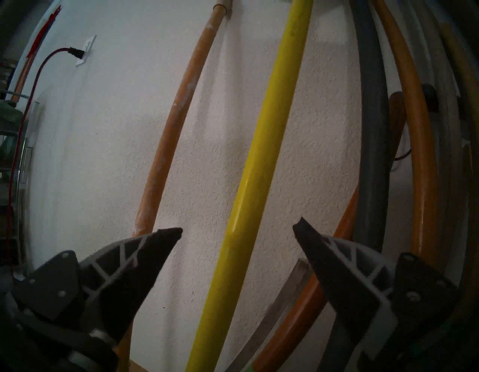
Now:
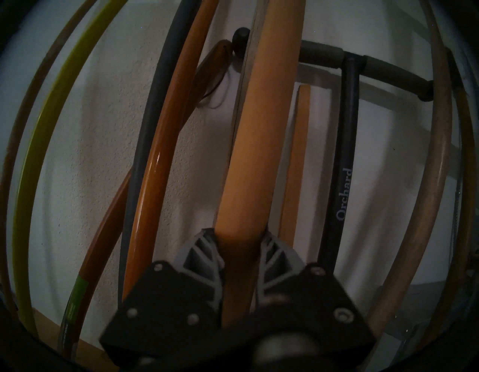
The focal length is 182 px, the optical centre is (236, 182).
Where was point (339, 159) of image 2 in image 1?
out of view
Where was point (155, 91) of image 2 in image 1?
[375, 172]
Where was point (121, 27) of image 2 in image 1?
[259, 69]
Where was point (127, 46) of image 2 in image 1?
hidden
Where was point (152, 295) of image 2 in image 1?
on the gripper
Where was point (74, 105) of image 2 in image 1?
[214, 163]
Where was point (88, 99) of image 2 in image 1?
[232, 158]
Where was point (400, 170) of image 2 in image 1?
out of view
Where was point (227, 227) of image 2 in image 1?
moved
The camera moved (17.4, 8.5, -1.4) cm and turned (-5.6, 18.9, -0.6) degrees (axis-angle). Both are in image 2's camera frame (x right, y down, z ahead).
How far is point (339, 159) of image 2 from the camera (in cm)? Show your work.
Match in image 1: out of view, so can't triangulate
Depth ≈ 25.6 cm
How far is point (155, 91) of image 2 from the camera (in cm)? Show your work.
Match in image 1: (375, 172)
Lens distortion: too large to triangulate
Depth ≈ 20.8 cm
